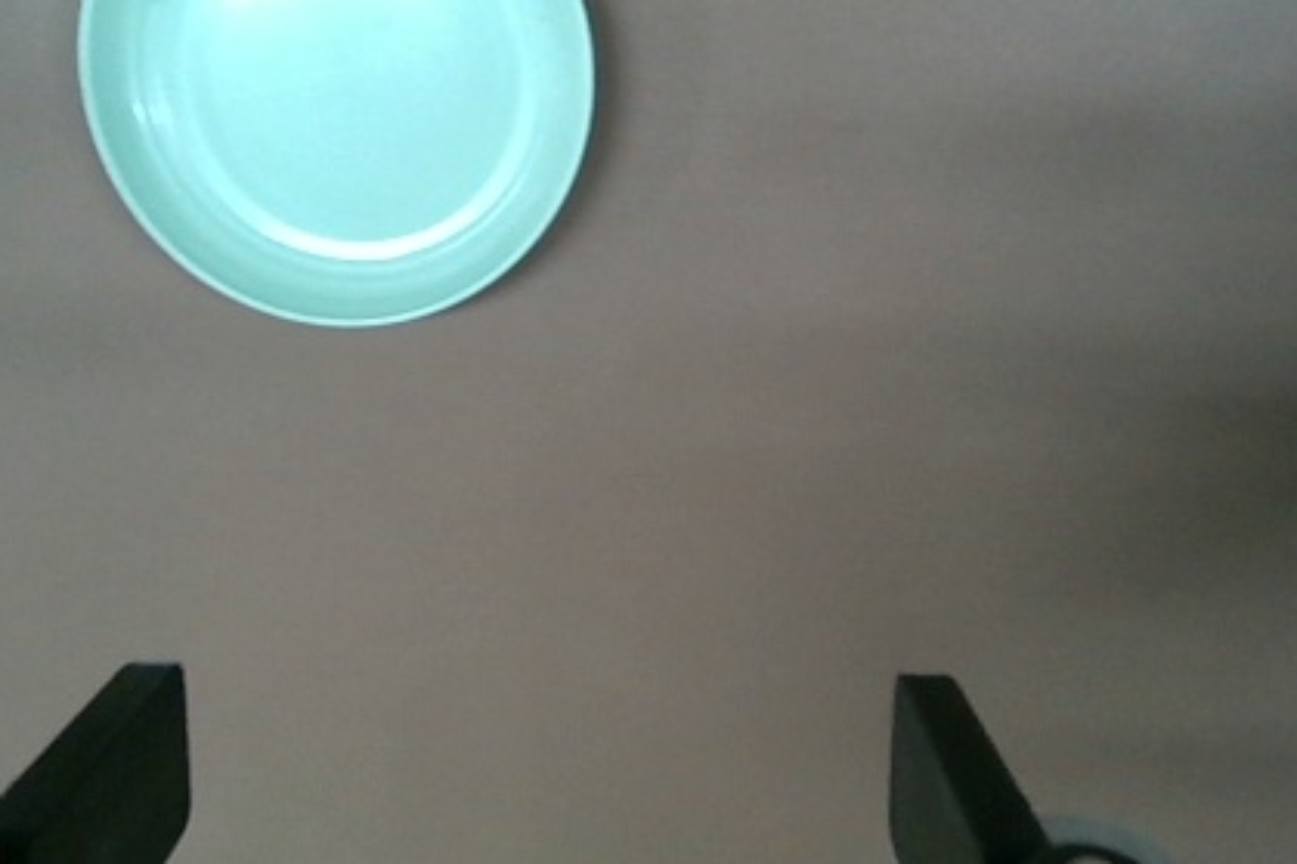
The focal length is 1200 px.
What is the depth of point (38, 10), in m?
0.482
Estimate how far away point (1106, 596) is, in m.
0.527
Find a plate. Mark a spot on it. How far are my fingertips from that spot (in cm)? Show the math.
Where the fingertips would meet: pixel (541, 739), depth ≈ 16.4 cm
Plate: pixel (335, 66), depth ≈ 47.9 cm
Ahead = object depth - fingertip depth = 47.9 - 16.4 = 31.5 cm
Right of the fingertips ≈ -10.2 cm
Down from the fingertips ≈ -15.0 cm
Distance = √(ahead² + right² + down²) = √(31.5² + (-10.2)² + (-15.0)²) = 36.3 cm
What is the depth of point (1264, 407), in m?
0.502
